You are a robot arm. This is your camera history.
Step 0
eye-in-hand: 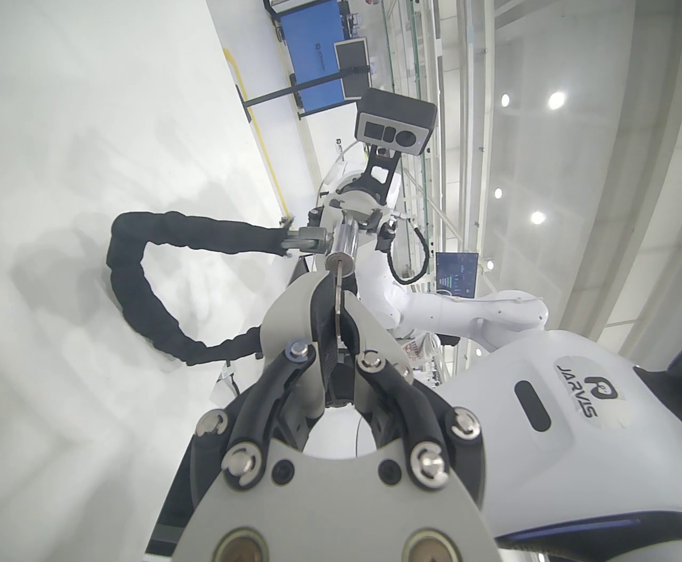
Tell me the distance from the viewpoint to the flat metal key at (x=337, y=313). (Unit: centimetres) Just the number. 12
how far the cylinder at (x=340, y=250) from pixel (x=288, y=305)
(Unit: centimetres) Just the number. 6
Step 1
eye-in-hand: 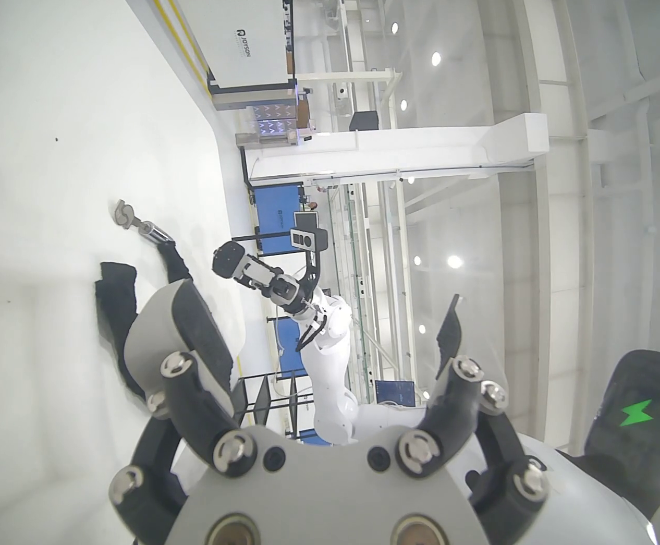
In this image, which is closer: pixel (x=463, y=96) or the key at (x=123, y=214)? key at (x=123, y=214)
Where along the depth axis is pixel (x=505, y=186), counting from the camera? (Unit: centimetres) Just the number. 387
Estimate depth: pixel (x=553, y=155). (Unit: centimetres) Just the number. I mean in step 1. 319
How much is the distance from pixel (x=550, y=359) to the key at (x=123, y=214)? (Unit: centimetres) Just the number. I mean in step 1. 487
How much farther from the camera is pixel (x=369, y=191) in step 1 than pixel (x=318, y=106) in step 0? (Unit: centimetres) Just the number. 206
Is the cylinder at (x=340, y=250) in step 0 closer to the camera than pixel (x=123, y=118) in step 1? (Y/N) Y.
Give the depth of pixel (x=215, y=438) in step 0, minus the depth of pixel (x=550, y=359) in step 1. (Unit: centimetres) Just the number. -340
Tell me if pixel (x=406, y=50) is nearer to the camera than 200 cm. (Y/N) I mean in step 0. N.
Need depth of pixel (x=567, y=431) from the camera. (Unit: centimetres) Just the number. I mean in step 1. 352
